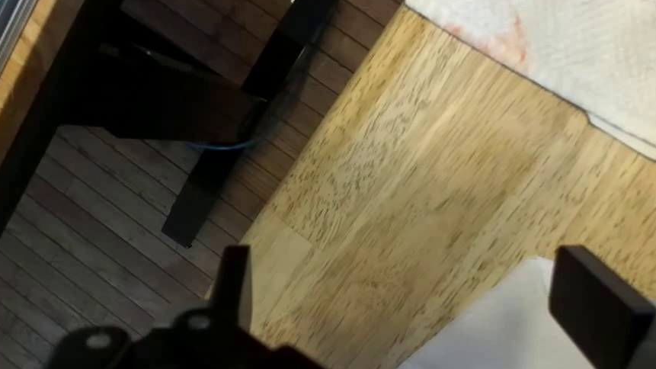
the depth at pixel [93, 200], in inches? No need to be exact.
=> 54 inches from the camera.
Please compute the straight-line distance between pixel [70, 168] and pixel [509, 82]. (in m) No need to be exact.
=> They're about 1.28 metres apart.
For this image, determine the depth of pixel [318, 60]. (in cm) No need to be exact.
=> About 126 centimetres from the camera.
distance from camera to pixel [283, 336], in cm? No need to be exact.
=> Around 34 centimetres.
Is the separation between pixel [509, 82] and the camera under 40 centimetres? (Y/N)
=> Y
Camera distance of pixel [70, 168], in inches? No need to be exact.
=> I'd say 54 inches.
